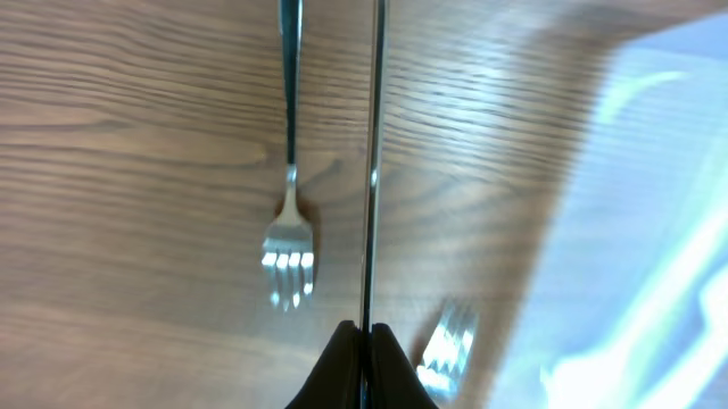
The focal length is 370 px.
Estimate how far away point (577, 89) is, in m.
0.179
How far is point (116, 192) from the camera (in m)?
0.203
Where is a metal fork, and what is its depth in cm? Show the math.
Position in the image: (446, 357)
Edges: (427, 345), (468, 359)
Apparent size = √((468 - 427)² + (359 - 345)²) = 43 px
Physical size ≈ 2.7 cm
Depth = focal length × physical size / apparent size = 370 × 2.7 / 43 = 23.2 cm
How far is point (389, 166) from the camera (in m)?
0.194
